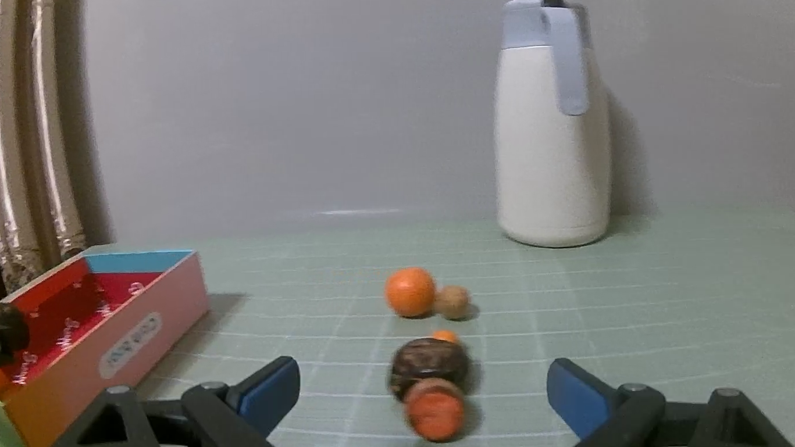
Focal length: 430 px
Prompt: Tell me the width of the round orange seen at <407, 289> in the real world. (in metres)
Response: 0.039 m

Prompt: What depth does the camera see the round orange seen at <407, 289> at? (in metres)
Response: 0.330 m

